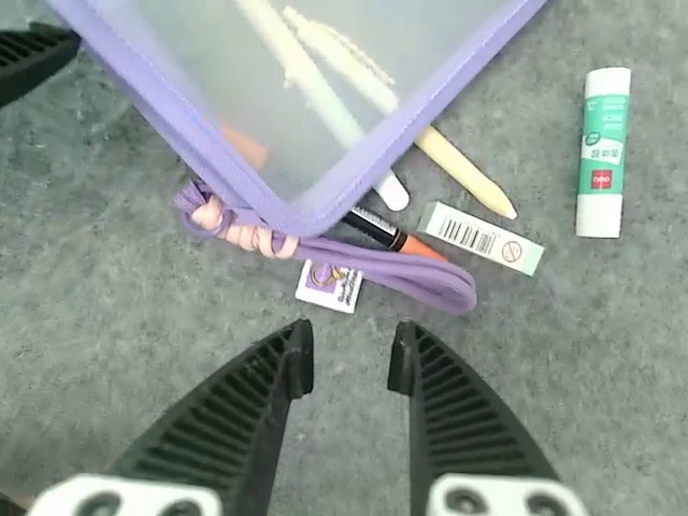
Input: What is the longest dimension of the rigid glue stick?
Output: around 8.1 cm
